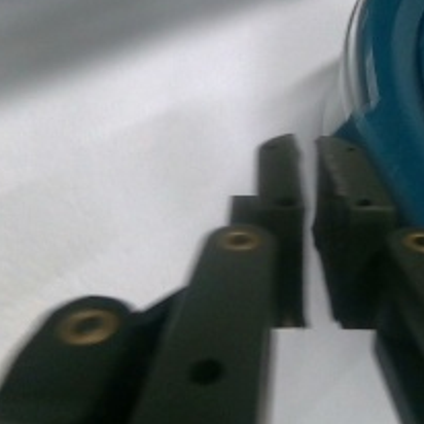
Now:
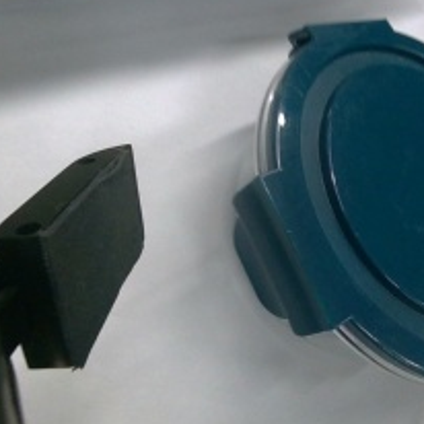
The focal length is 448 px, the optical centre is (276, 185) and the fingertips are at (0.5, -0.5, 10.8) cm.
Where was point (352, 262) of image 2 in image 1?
out of view
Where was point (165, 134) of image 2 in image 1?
[241, 87]
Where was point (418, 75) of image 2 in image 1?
out of view
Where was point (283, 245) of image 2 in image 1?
[390, 186]
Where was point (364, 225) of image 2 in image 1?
out of view
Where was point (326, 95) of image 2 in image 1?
[416, 16]
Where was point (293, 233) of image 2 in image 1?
[398, 171]
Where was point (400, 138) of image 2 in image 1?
out of view
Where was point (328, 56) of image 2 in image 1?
out of view
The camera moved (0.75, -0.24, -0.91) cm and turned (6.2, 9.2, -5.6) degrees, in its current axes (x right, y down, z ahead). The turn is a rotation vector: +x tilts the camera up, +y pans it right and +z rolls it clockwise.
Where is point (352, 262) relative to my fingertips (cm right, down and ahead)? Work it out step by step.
Match in image 1: out of view, so can't triangulate
Depth by eye ~ 14.1 cm
Right of the camera = (x - centre x) * depth / focal length = (352 - 276) * 14.1 / 448 = 2.4 cm
Down from the camera = (y - centre y) * depth / focal length = (262 - 185) * 14.1 / 448 = 2.4 cm
Offset = (right, down, depth) - fingertips = (2.4, 2.4, 14.1) - (0.5, -0.5, 10.8) = (1.9, 2.9, 3.3) cm
Would closing now pinch that exact spot? no
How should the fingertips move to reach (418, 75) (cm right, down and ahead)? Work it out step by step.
Match in image 1: out of view, so can't triangulate
Depth by eye ~ 19.5 cm
Right of the camera = (x - centre x) * depth / focal length = (418 - 276) * 19.5 / 448 = 6.2 cm
Down from the camera = (y - centre y) * depth / focal length = (75 - 185) * 19.5 / 448 = -4.8 cm
Offset = (right, down, depth) - fingertips = (6.2, -4.8, 19.5) - (0.5, -0.5, 10.8) = (5.7, -4.3, 8.7) cm
Would closing now pinch that exact spot? no
